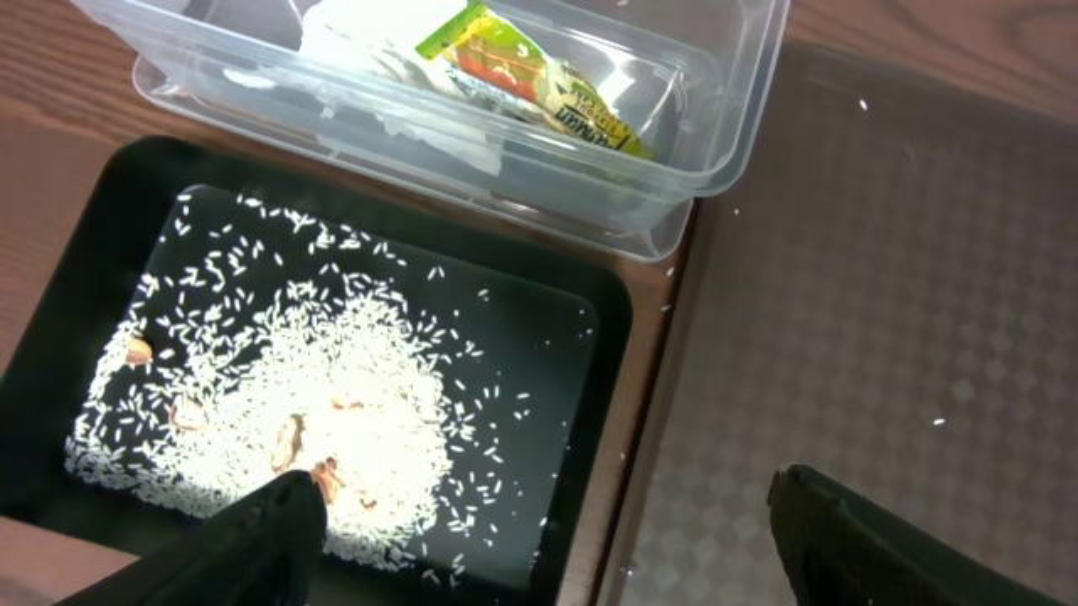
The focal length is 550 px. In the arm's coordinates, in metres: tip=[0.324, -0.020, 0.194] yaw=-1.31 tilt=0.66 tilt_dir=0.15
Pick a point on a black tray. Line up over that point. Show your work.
Black tray: at (566, 297)
Going straight down, the gripper lands at: (509, 442)
Offset right in the picture ≈ 0.031 m
Offset up in the picture ≈ 0.080 m
Picture right, in the arm's axes = (cos(yaw), sin(yaw)) = (cos(-1.31), sin(-1.31)) = (0.258, -0.966)
Picture up, in the arm's axes = (-sin(yaw), cos(yaw)) = (0.966, 0.258)
Move = offset right × picture right + offset up × picture up = 0.031 × (0.258, -0.966) + 0.080 × (0.966, 0.258) = (0.085, -0.009) m
Goal = tip + move = (0.324, -0.020) + (0.085, -0.009) = (0.409, -0.029) m
Distance to move = √(0.085² + (-0.009)²) = 0.085 m
Lined up already (within 0.02 m)? 0.085 ≥ 0.02, so no
